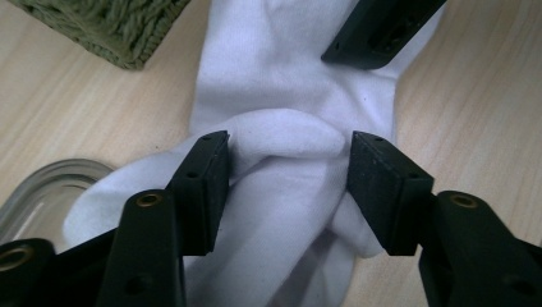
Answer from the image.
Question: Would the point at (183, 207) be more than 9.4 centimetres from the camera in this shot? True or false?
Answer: False.

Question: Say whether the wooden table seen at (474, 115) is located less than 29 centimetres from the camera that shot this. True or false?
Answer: True.

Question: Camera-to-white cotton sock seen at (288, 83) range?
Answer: It's roughly 9.0 centimetres from the lens.

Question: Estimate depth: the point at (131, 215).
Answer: Roughly 6.0 centimetres from the viewpoint.

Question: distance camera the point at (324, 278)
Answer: 10.6 centimetres from the camera.

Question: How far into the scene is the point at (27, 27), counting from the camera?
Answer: Estimated at 13.7 centimetres.

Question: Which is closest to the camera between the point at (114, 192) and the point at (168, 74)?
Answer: Going with the point at (114, 192).

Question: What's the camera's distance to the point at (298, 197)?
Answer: That's 9.0 centimetres.

